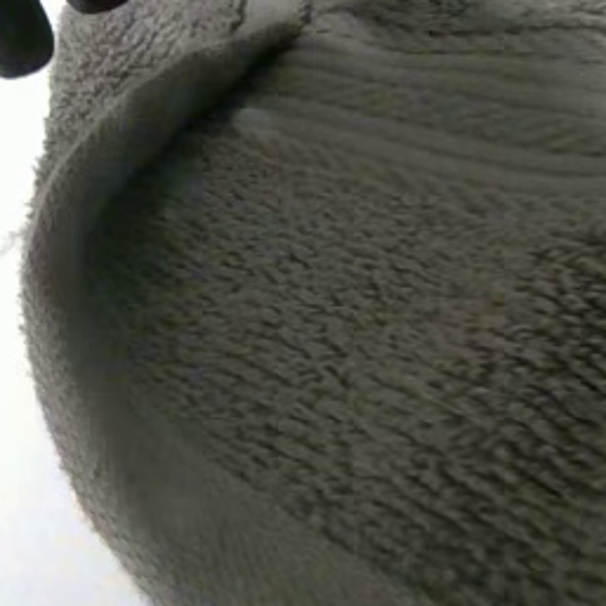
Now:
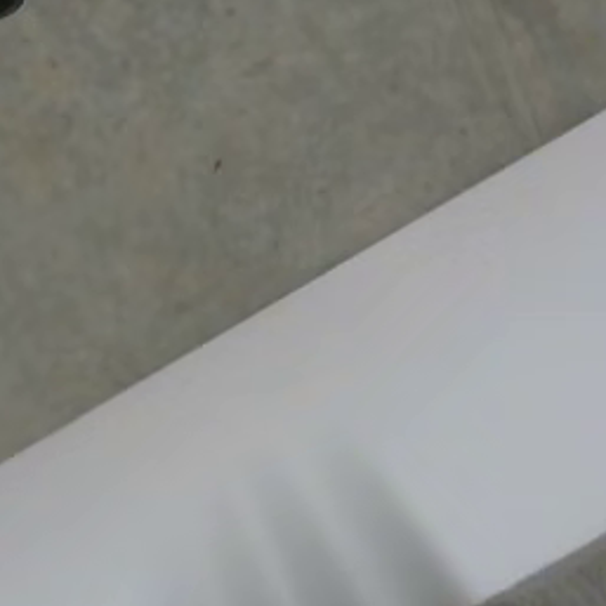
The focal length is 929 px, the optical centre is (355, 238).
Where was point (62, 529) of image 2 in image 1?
out of view
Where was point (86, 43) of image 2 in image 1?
out of view
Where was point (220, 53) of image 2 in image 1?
out of view
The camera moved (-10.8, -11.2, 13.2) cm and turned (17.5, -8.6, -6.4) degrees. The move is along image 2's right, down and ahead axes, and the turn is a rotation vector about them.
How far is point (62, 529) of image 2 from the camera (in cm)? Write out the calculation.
In image 1: out of view, so can't triangulate
Depth ≈ 47.0 cm
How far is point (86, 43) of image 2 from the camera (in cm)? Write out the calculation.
In image 1: out of view, so can't triangulate
Depth ≈ 56.7 cm
